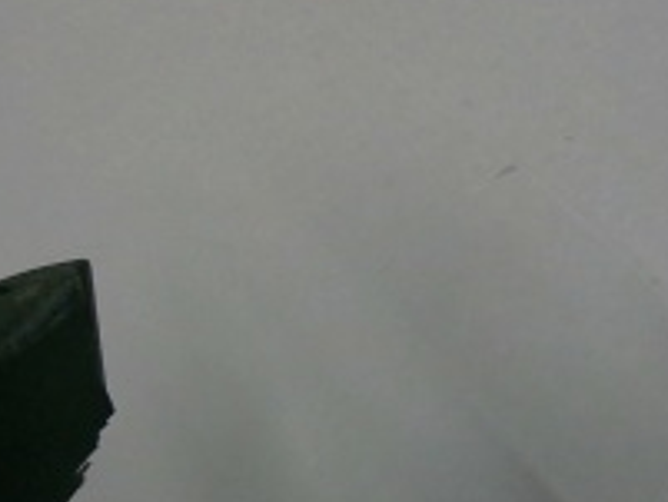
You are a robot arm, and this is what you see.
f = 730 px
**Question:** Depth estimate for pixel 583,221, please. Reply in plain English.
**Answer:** It's roughly 6.6 in from the lens.

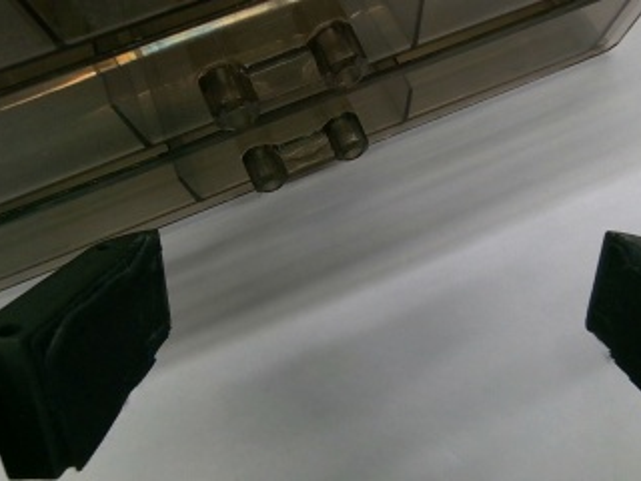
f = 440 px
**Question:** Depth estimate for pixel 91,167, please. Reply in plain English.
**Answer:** It's roughly 4.3 in from the lens.

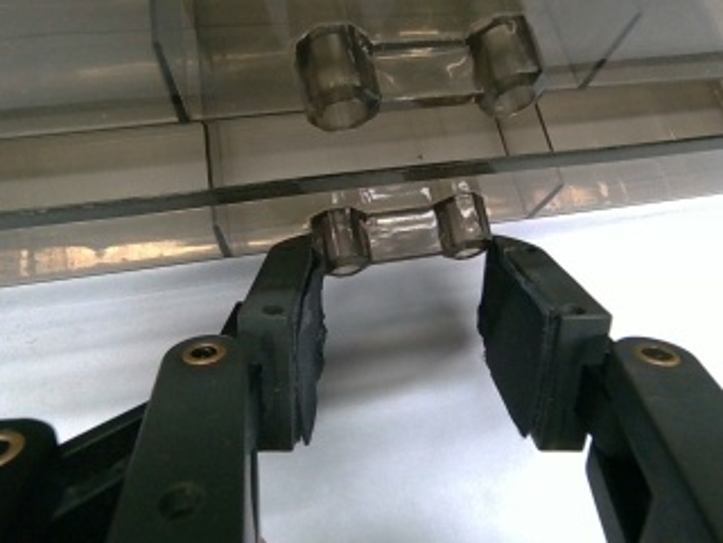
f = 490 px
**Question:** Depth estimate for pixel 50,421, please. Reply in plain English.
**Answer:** It's roughly 3.9 in from the lens.

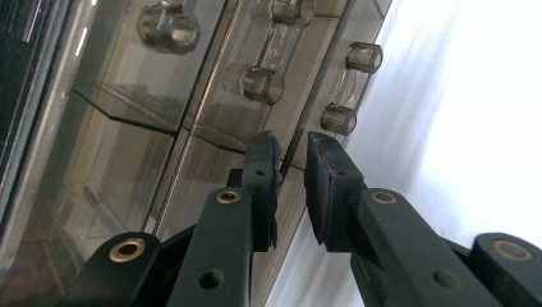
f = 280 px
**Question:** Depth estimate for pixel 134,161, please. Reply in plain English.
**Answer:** It's roughly 2.9 in from the lens.

